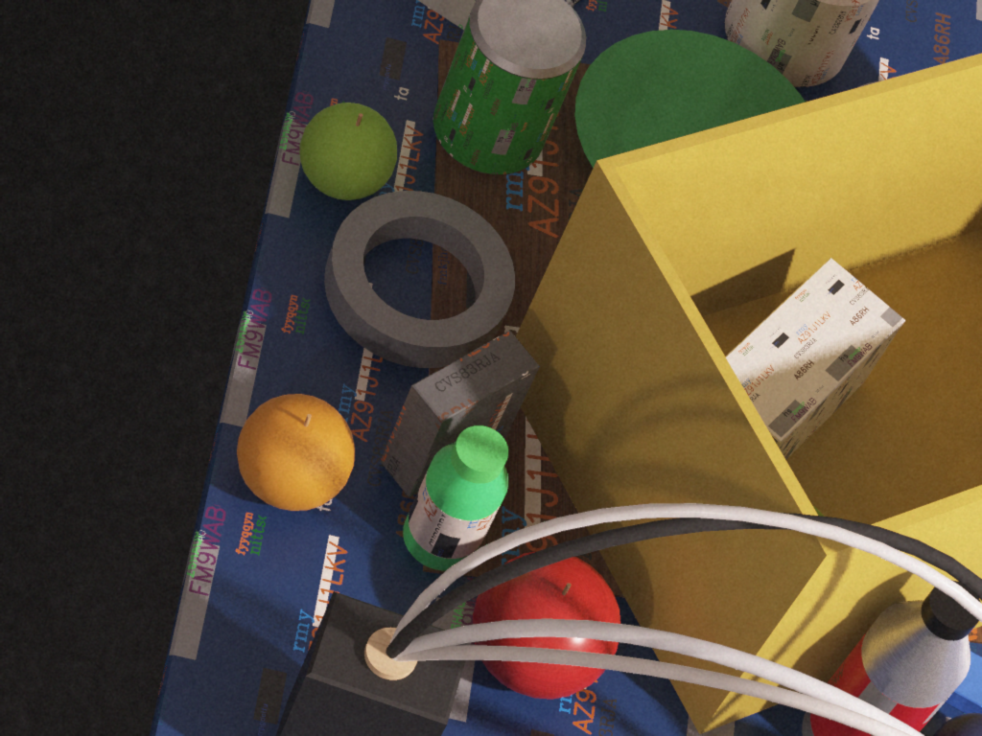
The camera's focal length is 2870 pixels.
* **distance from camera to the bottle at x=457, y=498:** 1.61 m.
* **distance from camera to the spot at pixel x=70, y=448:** 2.66 m.
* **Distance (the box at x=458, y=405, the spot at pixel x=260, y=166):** 1.29 m.
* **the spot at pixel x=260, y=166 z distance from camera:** 2.88 m.
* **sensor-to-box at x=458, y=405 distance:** 1.63 m.
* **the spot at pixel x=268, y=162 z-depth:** 2.88 m.
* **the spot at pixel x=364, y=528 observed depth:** 1.68 m.
